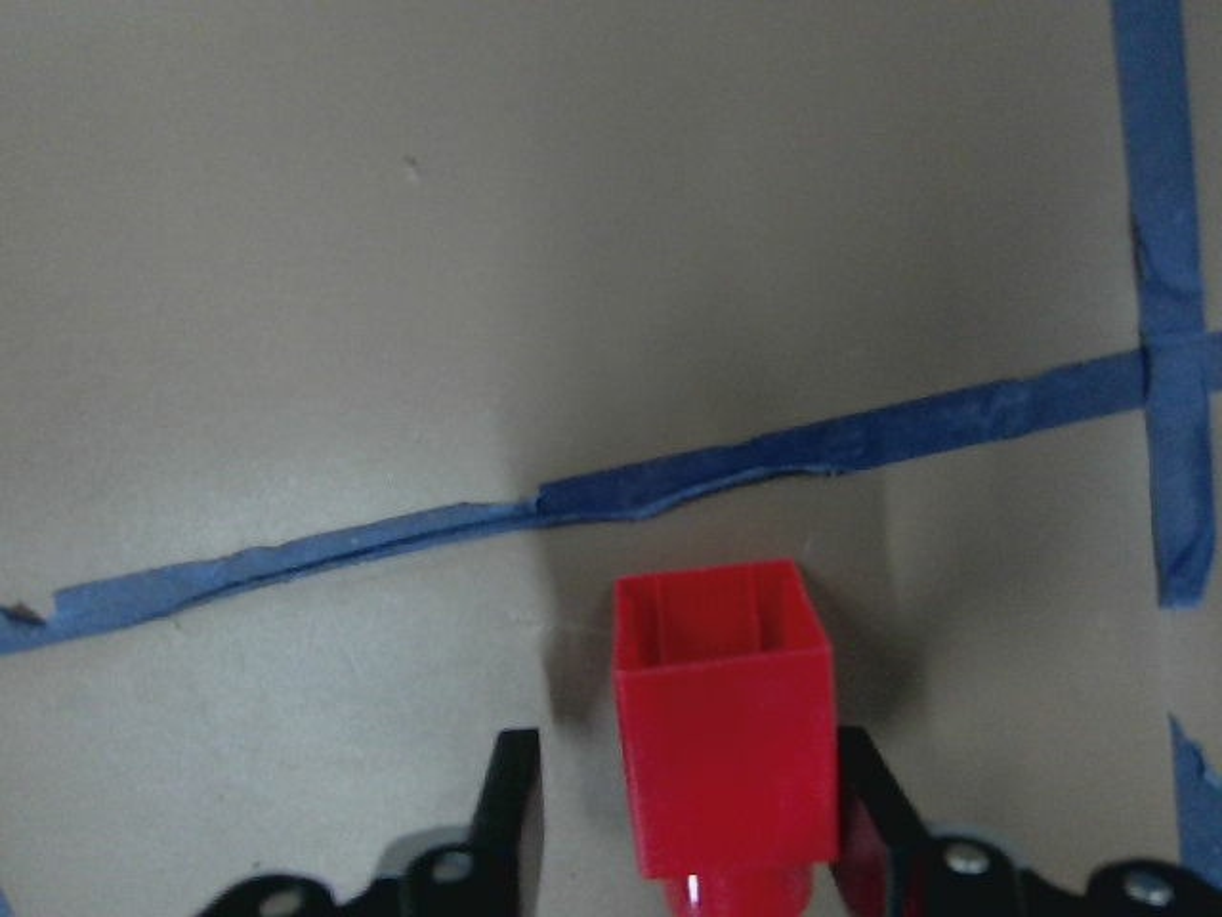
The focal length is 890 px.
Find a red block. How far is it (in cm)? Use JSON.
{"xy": [680, 673], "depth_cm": 12.8}
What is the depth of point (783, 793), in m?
0.132
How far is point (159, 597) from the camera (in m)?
0.160
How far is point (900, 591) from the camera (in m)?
0.158
